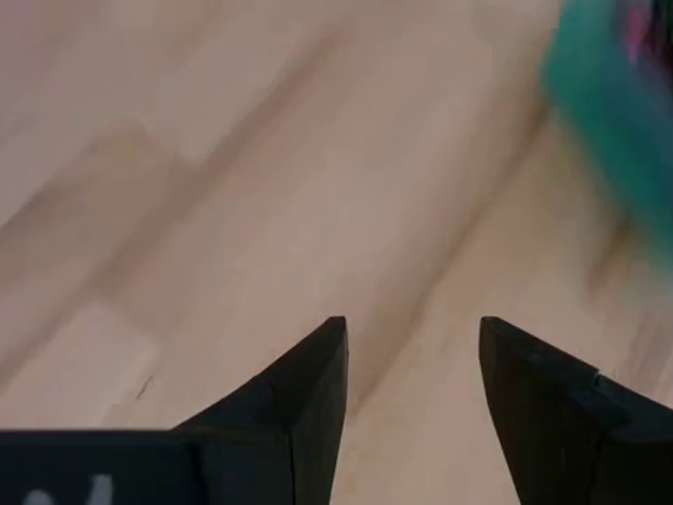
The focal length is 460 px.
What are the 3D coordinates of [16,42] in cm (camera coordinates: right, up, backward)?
(-15.9, 10.5, -24.1)

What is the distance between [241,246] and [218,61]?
103 millimetres

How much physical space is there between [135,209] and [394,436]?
0.554ft

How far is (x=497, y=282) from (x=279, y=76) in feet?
0.536

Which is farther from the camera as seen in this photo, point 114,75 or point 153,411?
point 114,75

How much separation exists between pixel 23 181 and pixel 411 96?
0.660 ft

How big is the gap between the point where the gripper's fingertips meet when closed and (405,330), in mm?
126

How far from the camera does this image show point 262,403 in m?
0.064

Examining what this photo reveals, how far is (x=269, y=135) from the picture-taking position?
0.801 ft

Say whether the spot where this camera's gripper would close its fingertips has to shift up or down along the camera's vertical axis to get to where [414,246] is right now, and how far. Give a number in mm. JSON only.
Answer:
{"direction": "up", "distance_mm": 23}

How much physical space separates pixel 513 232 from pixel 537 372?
0.619 ft

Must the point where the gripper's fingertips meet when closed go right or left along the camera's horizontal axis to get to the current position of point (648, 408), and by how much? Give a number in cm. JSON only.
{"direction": "right", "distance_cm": 2.3}

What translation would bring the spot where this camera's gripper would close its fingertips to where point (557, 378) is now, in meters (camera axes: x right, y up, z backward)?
(0.015, -0.001, 0.038)

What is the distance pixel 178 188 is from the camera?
23.4cm

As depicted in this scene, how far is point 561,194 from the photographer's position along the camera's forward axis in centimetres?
25.4

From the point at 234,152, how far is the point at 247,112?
0.023 metres

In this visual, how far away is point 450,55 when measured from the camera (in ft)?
0.869

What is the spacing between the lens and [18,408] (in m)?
0.209

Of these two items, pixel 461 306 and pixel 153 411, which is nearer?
pixel 153 411

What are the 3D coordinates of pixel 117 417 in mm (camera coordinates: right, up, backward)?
(-98, -74, -212)

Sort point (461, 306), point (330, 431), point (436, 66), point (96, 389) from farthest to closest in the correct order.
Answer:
1. point (436, 66)
2. point (461, 306)
3. point (96, 389)
4. point (330, 431)

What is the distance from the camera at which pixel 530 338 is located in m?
0.088

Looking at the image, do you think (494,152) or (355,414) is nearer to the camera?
(355,414)

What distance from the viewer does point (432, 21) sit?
0.268m

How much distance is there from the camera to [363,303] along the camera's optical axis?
0.232 meters

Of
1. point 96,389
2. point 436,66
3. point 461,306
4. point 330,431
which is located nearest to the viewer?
point 330,431

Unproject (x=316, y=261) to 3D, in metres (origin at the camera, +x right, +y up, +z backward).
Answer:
(-0.010, -0.005, -0.233)
